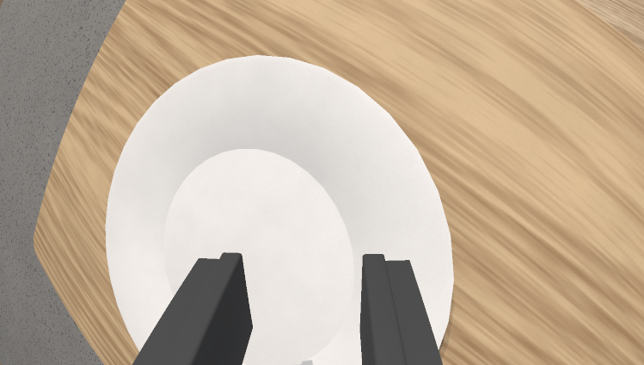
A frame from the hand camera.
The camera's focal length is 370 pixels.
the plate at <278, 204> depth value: 169 millimetres
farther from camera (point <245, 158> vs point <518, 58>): Point <245, 158>
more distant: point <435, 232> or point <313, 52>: Point <313, 52>
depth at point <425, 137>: 149 millimetres
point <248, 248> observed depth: 175 millimetres
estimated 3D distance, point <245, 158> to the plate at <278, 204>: 28 millimetres
